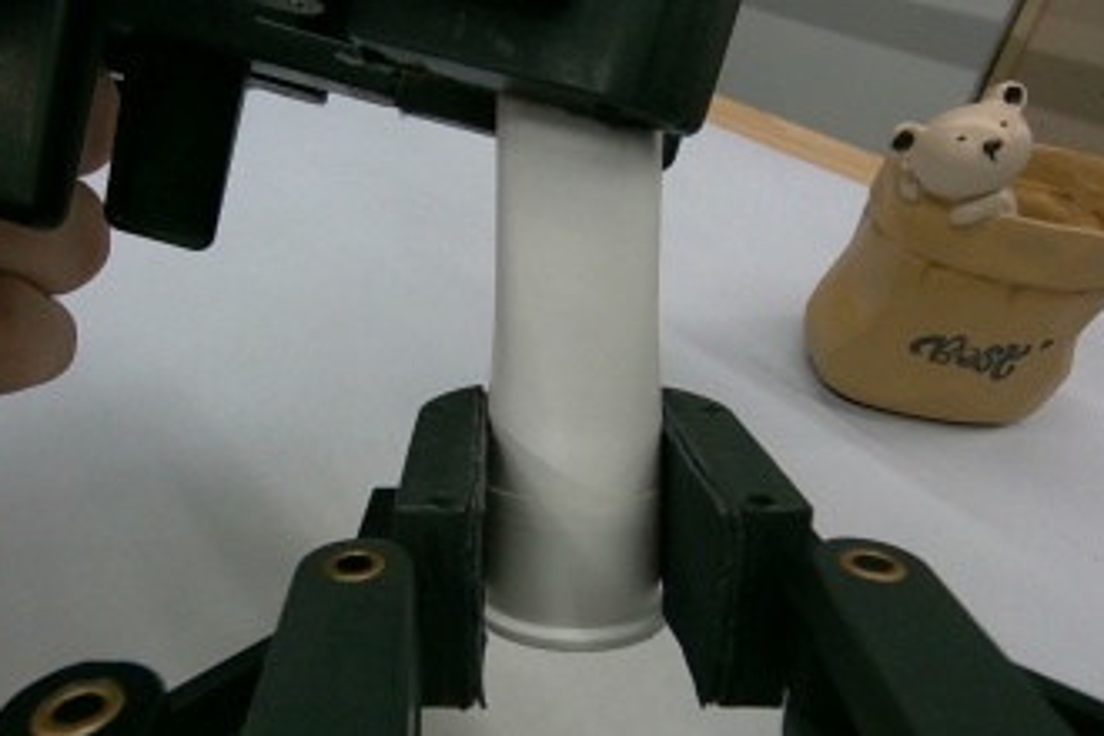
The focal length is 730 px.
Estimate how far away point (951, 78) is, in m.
1.206
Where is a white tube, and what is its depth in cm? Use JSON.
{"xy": [577, 393], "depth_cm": 8.4}
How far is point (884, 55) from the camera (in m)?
1.268
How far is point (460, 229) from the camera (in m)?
0.339
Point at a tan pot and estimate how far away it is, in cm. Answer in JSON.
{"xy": [951, 309], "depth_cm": 21.6}
